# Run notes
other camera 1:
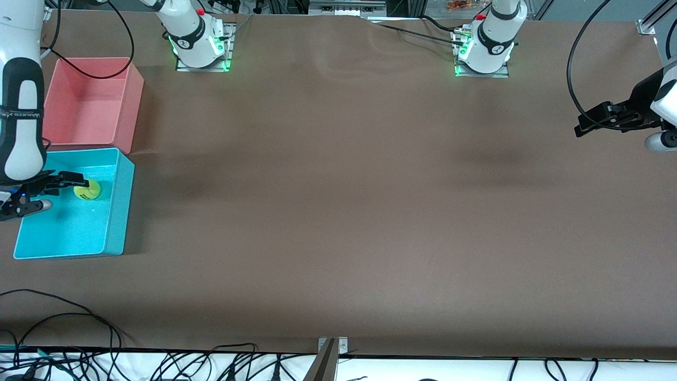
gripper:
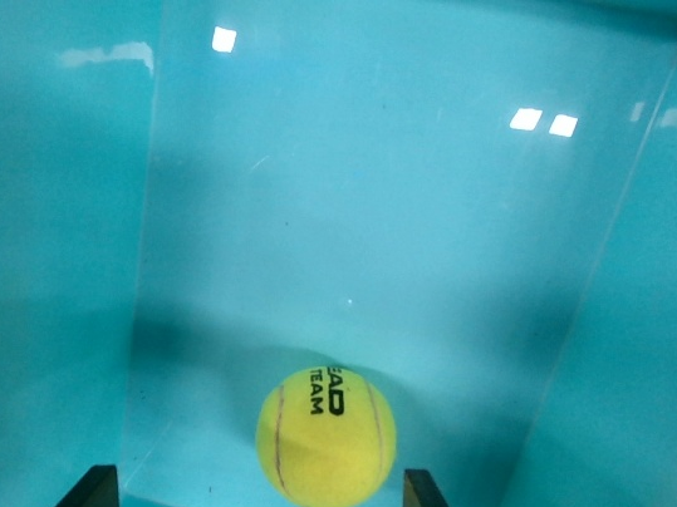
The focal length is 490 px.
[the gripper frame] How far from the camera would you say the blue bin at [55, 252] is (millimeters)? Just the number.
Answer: 181
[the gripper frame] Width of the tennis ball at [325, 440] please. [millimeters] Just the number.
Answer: 61
